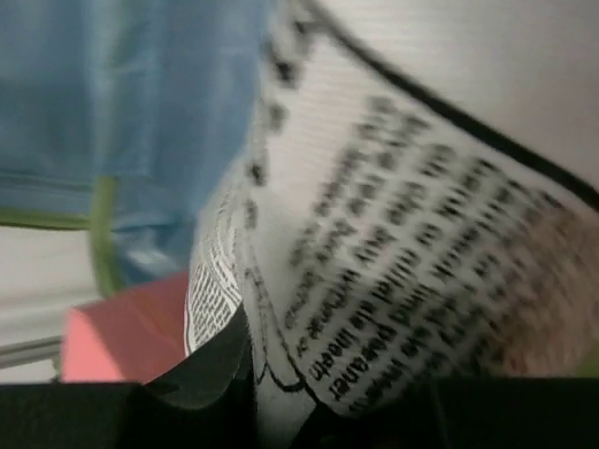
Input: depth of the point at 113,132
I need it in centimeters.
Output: 45.5 centimeters
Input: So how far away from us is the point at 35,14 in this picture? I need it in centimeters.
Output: 40.9 centimeters
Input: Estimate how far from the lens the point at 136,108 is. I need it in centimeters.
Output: 44.6 centimeters
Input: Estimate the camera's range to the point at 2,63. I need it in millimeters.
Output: 431 millimeters
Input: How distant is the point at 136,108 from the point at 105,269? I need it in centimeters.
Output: 18.4 centimeters
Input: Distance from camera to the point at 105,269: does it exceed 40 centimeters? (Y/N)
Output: Y
